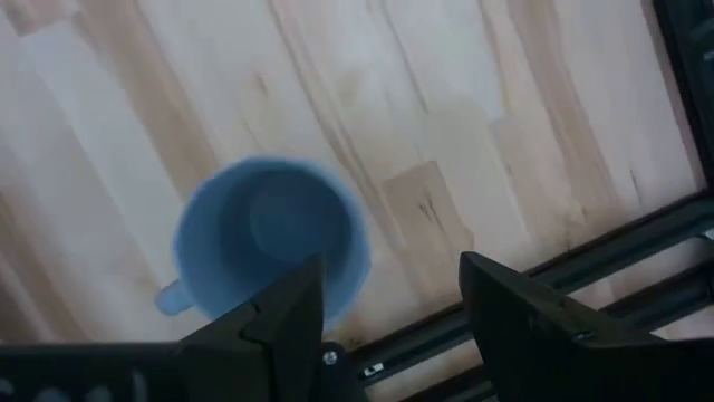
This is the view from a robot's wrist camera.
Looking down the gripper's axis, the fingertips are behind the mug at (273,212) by 14.3 centimetres.
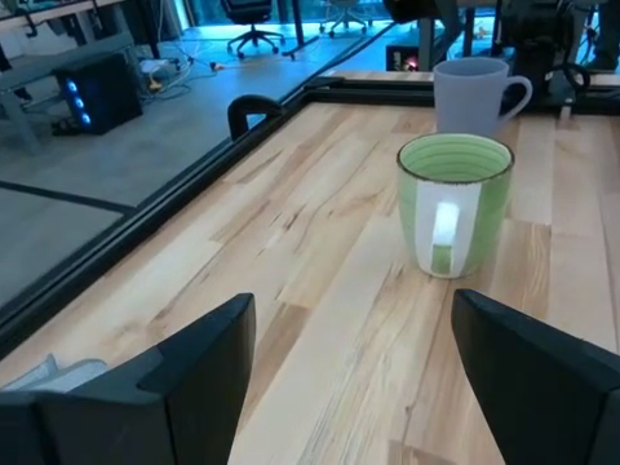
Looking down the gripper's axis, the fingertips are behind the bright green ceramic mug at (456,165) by 26.5 centimetres.
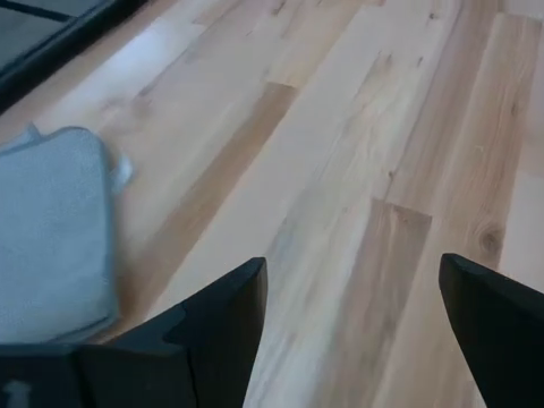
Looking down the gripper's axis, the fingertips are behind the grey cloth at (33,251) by 9.4 centimetres.
